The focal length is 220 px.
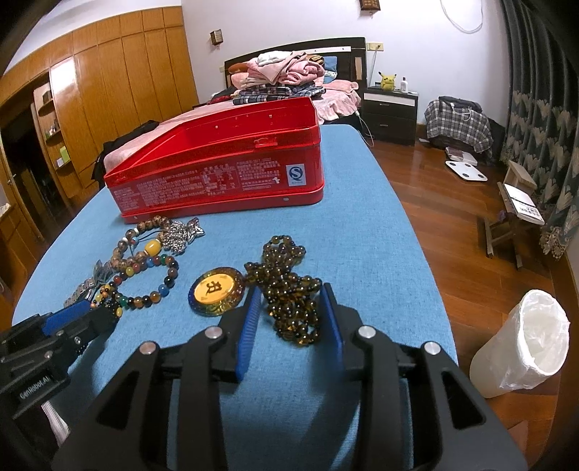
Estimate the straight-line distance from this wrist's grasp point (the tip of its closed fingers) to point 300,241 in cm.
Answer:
5.1

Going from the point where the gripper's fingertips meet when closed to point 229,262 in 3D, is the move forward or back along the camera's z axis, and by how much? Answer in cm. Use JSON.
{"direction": "forward", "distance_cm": 2.9}

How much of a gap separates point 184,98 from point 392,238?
3944mm

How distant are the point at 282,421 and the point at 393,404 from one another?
0.061 metres

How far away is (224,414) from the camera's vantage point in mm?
80

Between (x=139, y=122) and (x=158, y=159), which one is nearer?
(x=158, y=159)

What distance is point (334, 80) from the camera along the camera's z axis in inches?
68.97

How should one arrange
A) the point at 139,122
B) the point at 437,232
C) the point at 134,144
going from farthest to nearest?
the point at 139,122 > the point at 134,144 > the point at 437,232

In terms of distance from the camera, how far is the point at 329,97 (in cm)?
141.2

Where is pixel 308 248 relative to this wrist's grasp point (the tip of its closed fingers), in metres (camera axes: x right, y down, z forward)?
(0.011, -0.029, 0.030)

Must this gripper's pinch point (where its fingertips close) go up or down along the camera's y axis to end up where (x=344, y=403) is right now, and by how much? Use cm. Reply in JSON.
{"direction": "down", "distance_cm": 4.0}

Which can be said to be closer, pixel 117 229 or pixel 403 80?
pixel 117 229

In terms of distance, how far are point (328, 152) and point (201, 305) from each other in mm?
262

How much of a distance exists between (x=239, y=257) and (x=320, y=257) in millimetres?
59

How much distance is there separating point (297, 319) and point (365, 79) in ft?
7.808

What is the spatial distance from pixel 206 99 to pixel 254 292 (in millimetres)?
3874

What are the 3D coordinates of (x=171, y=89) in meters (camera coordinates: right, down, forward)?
(-1.877, -2.331, 2.543)

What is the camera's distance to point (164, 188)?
0.192 m

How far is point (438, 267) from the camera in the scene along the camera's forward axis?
718mm

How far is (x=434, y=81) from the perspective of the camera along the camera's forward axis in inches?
53.72

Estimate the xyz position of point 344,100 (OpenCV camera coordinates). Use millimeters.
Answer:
(447, -1145, 1562)

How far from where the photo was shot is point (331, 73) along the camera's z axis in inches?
67.78

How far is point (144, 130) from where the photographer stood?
4.695 ft

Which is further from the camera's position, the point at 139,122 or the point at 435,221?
the point at 139,122

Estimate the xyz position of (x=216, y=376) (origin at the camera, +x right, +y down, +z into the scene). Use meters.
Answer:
(-0.025, 0.046, 0.060)

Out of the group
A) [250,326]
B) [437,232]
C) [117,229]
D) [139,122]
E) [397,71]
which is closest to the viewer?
[250,326]

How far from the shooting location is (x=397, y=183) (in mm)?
1199
